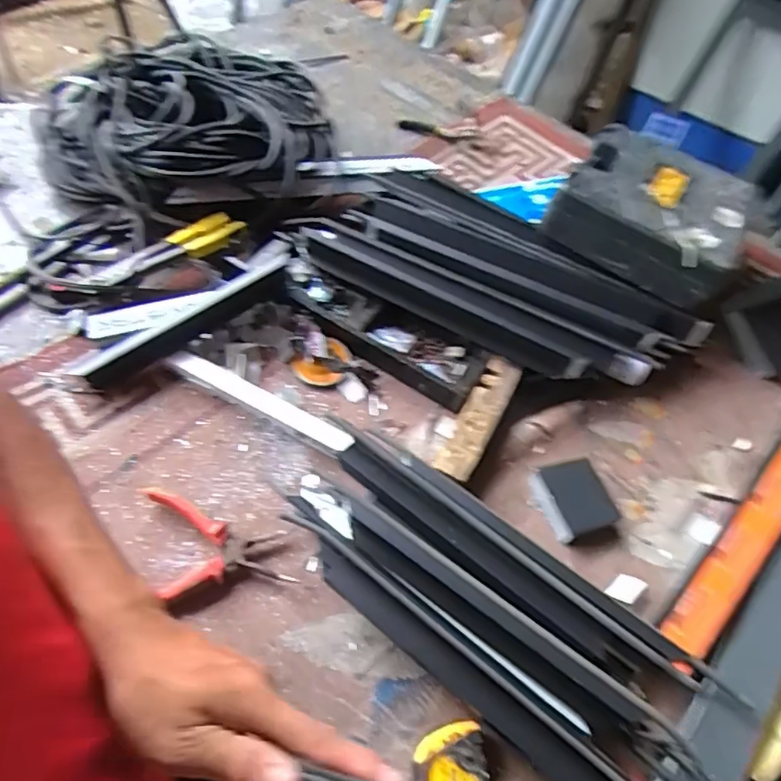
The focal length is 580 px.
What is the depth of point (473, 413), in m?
0.748
